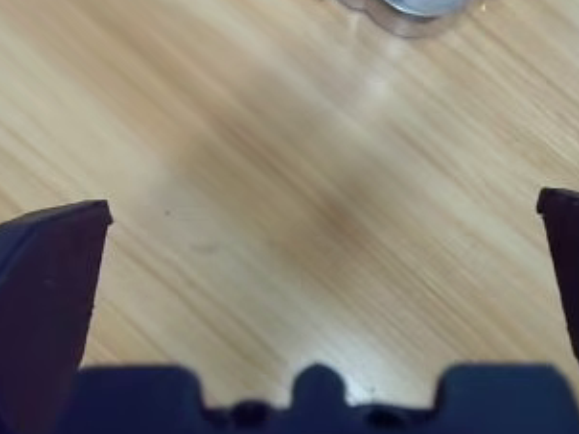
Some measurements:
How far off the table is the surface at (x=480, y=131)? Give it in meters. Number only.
0.000

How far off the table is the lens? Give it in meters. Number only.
0.305

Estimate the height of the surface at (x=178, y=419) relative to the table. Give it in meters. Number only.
0.245

